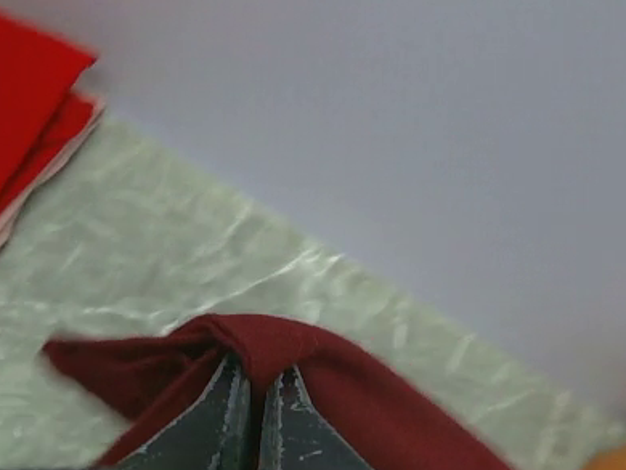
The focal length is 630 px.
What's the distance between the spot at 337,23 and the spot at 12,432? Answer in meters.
0.364m
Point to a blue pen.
no blue pen in view
